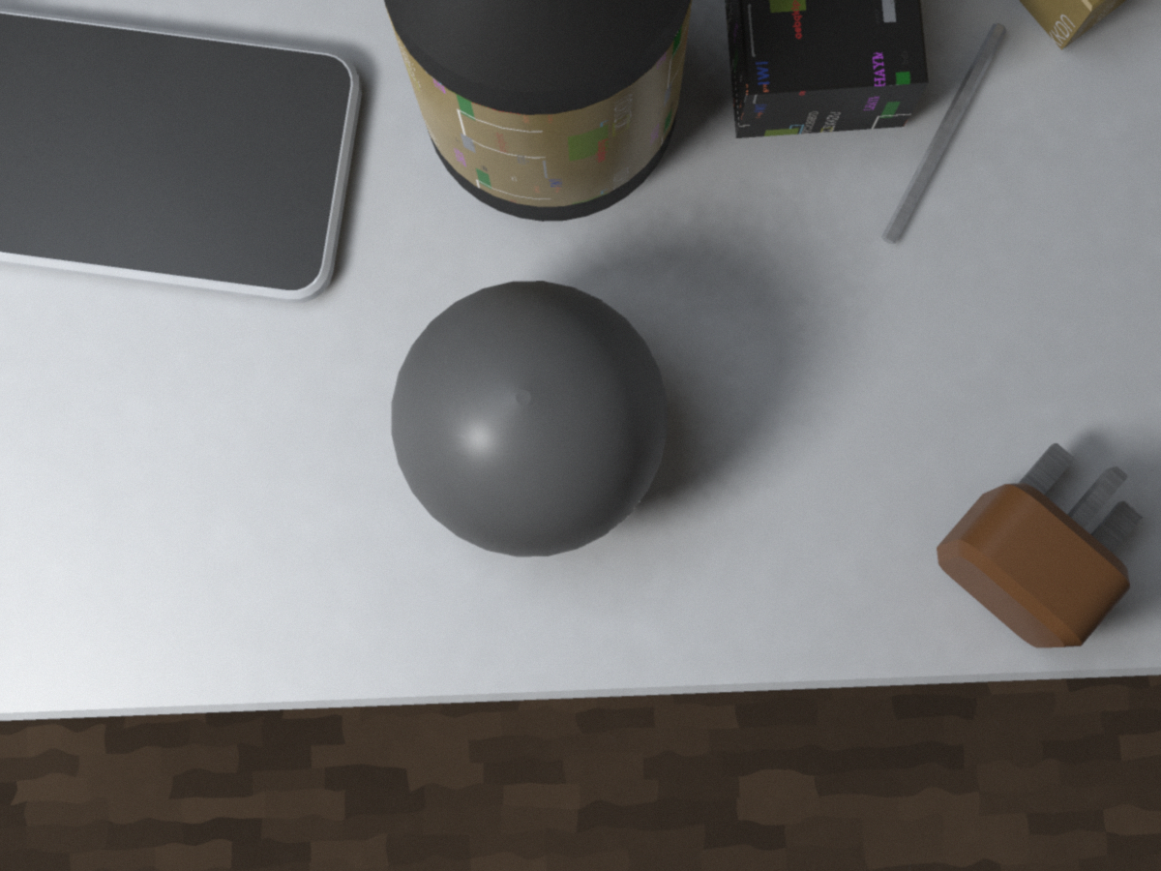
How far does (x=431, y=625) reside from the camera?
0.438 metres

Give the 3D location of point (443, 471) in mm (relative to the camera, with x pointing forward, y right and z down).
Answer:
(386, -31, 8)

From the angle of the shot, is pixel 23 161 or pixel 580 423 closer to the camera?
pixel 580 423

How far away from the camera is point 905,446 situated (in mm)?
442

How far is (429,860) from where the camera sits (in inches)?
50.28

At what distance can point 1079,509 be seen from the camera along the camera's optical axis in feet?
1.336

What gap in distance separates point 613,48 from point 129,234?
161 millimetres

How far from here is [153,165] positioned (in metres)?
0.447

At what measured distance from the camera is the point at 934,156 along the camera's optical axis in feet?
1.471

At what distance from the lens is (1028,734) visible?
128.3 centimetres

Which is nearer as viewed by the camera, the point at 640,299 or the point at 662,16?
the point at 662,16

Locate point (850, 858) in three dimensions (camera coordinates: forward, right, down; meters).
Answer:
(1.273, 0.202, 0.317)

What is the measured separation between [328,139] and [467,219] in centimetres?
4.2

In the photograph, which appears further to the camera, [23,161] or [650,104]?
[23,161]

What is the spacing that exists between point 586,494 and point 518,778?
3.060 ft

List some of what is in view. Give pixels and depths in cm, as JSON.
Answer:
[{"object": "plug", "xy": [1043, 555], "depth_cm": 39.7}]

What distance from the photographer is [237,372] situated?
447 millimetres

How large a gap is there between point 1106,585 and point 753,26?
159mm
